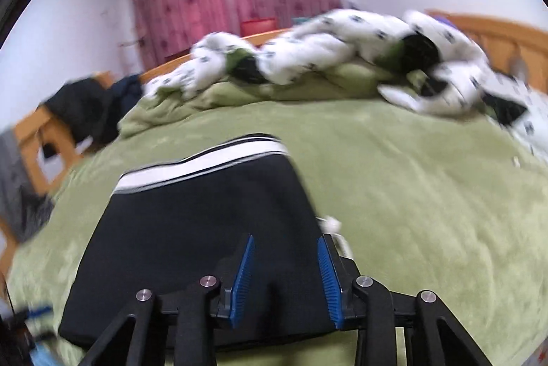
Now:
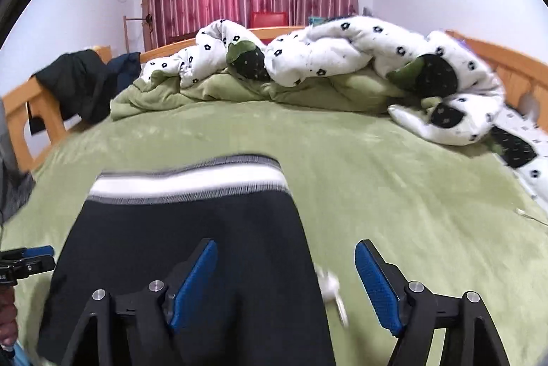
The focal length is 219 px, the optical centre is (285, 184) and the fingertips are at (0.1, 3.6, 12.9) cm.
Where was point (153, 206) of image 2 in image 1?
[174, 185]
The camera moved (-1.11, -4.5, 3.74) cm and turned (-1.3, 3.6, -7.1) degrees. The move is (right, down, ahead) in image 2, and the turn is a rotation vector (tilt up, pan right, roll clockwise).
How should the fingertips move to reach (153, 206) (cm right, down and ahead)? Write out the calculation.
Same point in image 1: (174, 185)
Lens distortion: too large to triangulate
Depth by eye: about 19.9 cm
Right of the camera: about -13.9 cm
Down from the camera: about 2.3 cm
Offset = (right, down, depth) - fingertips = (-13.9, 2.3, 19.9) - (0.1, 3.6, 12.9) = (-14.0, -1.3, 7.0) cm
Would closing now pinch that exact spot? no
